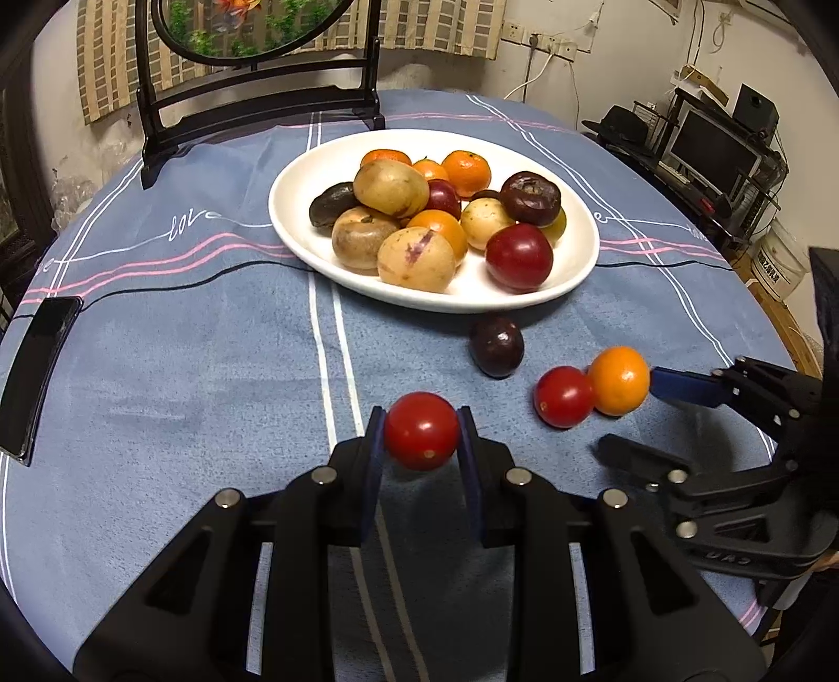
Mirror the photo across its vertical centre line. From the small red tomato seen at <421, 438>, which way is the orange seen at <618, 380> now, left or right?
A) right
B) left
B
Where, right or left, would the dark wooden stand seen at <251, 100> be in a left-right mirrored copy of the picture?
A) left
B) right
B
